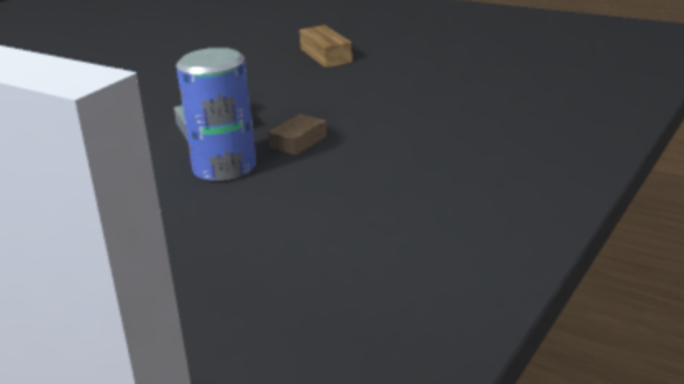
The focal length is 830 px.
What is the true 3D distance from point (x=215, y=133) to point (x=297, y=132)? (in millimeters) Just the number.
109
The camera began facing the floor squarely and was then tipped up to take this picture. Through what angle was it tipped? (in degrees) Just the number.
62
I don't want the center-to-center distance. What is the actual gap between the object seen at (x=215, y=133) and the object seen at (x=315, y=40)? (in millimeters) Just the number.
273
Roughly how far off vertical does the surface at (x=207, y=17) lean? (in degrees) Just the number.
90
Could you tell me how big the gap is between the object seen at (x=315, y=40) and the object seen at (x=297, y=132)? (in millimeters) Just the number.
203
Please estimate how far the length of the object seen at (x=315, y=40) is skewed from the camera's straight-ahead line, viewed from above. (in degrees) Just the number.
22
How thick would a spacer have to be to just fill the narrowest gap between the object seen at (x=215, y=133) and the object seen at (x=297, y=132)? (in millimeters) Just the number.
29
